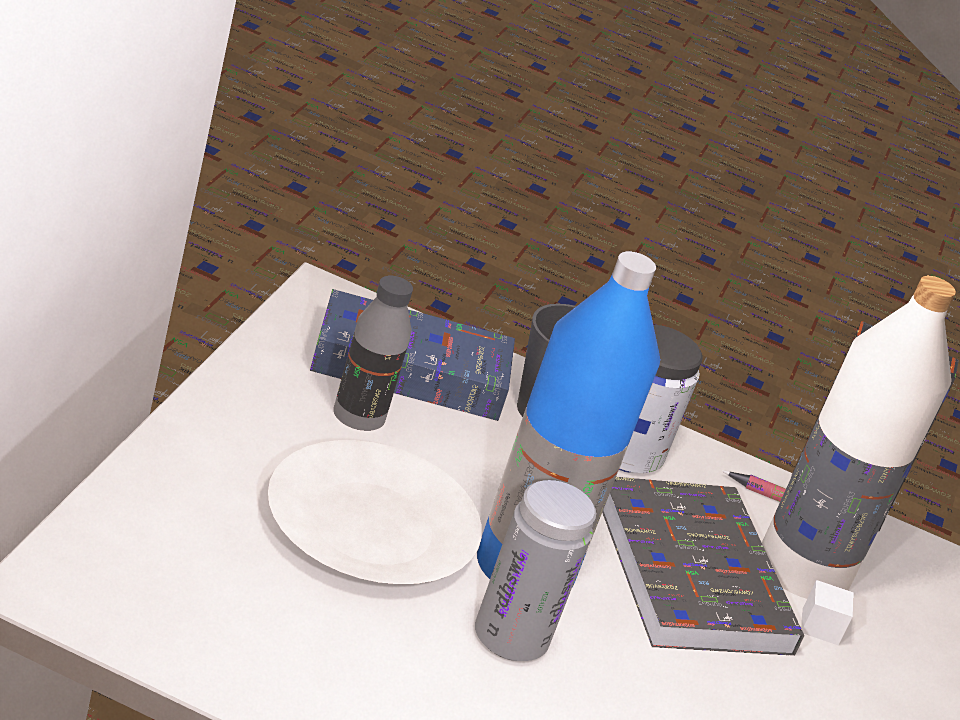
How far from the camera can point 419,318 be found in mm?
1799

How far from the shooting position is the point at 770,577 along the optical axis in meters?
1.632

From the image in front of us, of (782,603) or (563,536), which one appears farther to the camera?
(782,603)

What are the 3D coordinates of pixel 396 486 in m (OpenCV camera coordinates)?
(-0.073, 0.110, 1.628)

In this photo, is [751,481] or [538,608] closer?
[538,608]

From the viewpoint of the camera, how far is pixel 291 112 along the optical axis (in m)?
4.220

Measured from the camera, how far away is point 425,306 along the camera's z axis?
3.700 m

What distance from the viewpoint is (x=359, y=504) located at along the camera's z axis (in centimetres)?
159.8

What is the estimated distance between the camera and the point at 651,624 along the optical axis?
5.121 ft

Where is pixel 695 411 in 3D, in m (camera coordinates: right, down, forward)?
(0.420, 0.100, 3.647)

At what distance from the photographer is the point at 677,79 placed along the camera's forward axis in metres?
4.949

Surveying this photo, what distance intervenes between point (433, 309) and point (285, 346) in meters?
1.934

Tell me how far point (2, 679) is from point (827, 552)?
2.933ft

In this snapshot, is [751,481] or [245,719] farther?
[751,481]

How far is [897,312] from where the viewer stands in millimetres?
1551

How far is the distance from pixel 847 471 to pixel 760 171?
3106 millimetres

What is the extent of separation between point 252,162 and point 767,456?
1266 millimetres
